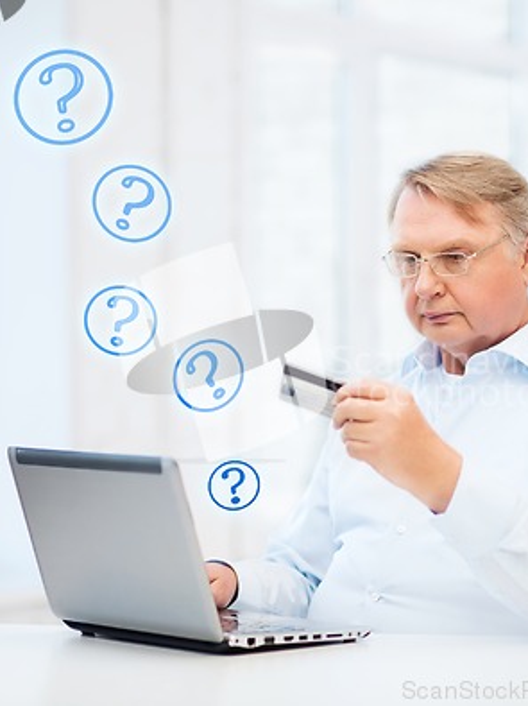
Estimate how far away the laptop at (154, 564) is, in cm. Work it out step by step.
Endpoints: (42, 587), (370, 632)
Actual size ≈ 35.6 cm
Apparent size = √((370 − 42)² + (632 − 587)²) = 331 px
Focal length ≈ 2270 px
Depth = focal length × actual size / apparent size = 2270 × 35.6 / 331 = 244.1 cm
